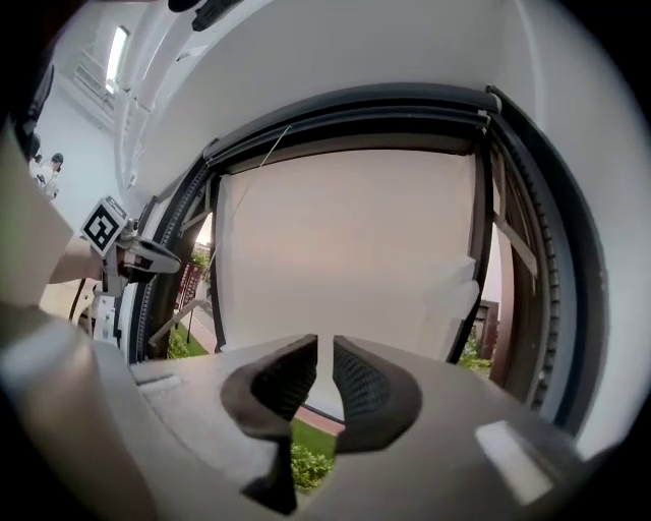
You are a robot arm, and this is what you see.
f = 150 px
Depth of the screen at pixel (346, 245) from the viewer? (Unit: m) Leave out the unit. 0.35
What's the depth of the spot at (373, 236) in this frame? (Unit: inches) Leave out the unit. 13
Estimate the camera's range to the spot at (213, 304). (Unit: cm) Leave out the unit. 55
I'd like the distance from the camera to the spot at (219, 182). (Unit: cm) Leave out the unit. 49
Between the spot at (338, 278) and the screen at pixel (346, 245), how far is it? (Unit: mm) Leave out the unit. 79
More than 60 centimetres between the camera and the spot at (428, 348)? no
